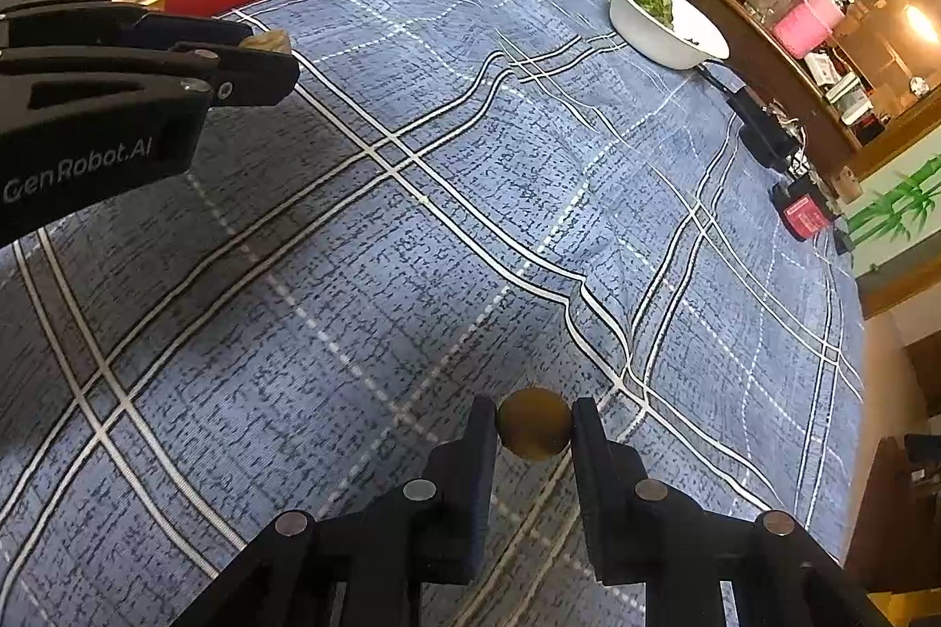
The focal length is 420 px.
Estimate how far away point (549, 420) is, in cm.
11.1
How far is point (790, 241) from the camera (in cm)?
33.8
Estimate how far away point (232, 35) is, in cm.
9.5
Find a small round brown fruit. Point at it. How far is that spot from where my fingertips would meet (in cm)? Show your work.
Where the fingertips would meet: pixel (533, 427), depth ≈ 12.9 cm
Small round brown fruit: pixel (535, 423), depth ≈ 11.1 cm
Forward = object depth - fingertip depth = 11.1 - 12.9 = -1.8 cm
Right of the fingertips ≈ 0.0 cm
Down from the fingertips ≈ -0.6 cm
Straight-line distance = √(forward² + right² + down²) = √((-1.8)² + 0.0² + (-0.6)²) = 1.9 cm
